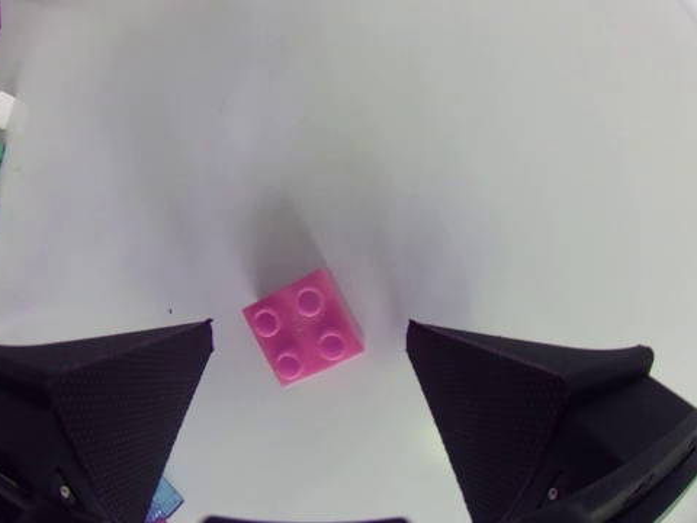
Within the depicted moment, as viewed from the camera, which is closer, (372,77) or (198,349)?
(198,349)

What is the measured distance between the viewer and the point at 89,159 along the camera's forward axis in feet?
0.44

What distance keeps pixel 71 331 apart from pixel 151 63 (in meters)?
0.16

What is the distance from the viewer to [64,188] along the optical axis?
134 mm

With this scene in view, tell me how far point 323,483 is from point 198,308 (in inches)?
3.75

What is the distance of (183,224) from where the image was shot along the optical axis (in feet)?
0.42

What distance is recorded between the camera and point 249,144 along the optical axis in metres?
0.13

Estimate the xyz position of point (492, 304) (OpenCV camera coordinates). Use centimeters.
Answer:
(5.6, 1.7, 12.0)

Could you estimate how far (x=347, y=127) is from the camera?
12.3 centimetres

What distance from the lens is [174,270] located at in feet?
0.42

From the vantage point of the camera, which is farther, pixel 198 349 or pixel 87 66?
pixel 87 66

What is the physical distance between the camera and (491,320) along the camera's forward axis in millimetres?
119

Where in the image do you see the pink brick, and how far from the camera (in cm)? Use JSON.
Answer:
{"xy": [304, 327], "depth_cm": 10.8}

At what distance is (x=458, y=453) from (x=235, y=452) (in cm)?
9.9

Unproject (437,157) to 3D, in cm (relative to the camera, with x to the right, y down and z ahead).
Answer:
(3.5, -4.0, 12.1)

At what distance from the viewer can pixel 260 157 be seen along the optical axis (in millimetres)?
126

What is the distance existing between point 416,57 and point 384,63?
1.5 centimetres
